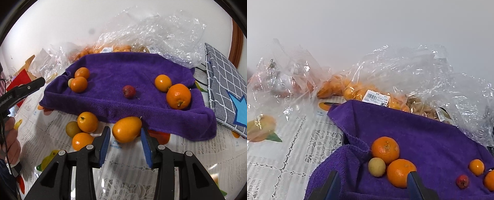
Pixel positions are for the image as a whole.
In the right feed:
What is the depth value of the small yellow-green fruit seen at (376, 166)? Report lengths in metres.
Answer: ~0.184 m
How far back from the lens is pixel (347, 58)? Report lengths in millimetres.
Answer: ~444 mm
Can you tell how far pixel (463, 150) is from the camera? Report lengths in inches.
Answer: ~12.4 in
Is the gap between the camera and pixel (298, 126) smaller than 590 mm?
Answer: Yes
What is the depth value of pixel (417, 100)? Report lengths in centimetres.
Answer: ~40.8 cm
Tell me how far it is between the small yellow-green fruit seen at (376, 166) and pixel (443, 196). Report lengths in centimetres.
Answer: ~11.2 cm
